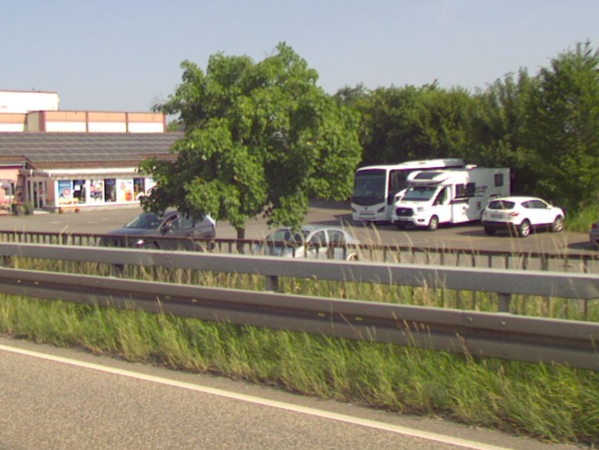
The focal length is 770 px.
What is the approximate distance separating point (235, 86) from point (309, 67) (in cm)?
182

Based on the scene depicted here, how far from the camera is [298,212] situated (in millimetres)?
17227

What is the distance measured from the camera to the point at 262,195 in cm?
1664

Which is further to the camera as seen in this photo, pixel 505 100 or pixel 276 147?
pixel 505 100

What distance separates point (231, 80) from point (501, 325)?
329 inches

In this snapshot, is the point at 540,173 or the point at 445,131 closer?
the point at 540,173

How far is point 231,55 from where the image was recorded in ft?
60.2

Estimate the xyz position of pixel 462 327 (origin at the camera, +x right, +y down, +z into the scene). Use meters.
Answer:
(2.87, 1.77, 14.65)

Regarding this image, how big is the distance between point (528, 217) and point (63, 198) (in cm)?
3163

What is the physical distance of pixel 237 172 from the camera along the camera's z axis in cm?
1616

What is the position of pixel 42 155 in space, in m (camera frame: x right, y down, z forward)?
(-19.75, -5.14, 56.92)

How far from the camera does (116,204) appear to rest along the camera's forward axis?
182 ft

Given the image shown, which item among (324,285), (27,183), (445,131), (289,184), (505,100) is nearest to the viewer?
(324,285)

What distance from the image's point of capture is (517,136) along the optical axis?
3913cm

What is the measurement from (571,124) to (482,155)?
4979 millimetres

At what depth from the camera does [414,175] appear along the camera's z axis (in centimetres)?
3892

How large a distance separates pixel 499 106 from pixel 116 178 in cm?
2718

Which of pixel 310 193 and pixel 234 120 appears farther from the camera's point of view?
pixel 310 193

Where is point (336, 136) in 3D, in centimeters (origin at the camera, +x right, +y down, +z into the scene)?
(77, -188, 1717)

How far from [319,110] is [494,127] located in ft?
92.5

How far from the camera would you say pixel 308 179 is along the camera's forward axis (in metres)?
17.2

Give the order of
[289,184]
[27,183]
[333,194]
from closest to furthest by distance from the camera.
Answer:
1. [289,184]
2. [333,194]
3. [27,183]

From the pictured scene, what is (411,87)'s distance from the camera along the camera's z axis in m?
56.2
